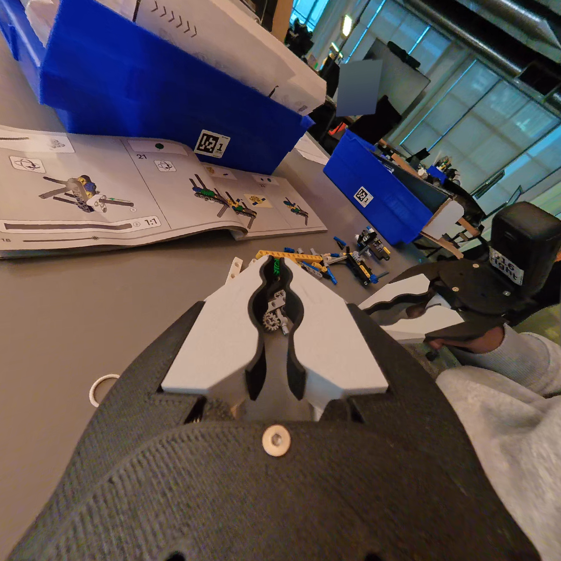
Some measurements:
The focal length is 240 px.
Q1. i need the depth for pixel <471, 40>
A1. Close to 421.6 centimetres.

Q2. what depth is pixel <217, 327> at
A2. 8.3 centimetres, roughly.

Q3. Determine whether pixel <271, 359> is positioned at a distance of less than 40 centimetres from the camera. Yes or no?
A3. Yes

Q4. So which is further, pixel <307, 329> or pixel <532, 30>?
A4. Pixel <532, 30> is further.

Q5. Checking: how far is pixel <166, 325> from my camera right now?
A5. 15.7 centimetres, roughly.

